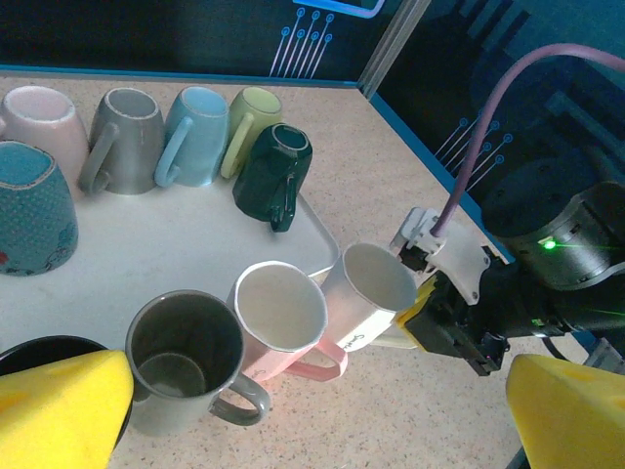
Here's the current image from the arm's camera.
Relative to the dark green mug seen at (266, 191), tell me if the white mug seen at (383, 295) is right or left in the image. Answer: Right.
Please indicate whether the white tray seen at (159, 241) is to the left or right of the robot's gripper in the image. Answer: Left.
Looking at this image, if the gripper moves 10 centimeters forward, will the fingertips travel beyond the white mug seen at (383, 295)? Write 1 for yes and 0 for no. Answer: 0
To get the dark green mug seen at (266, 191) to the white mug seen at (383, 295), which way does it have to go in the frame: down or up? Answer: Down.
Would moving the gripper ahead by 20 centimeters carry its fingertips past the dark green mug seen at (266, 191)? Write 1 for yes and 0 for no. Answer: 0
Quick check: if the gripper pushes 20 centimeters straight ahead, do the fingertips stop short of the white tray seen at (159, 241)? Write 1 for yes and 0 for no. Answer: 1
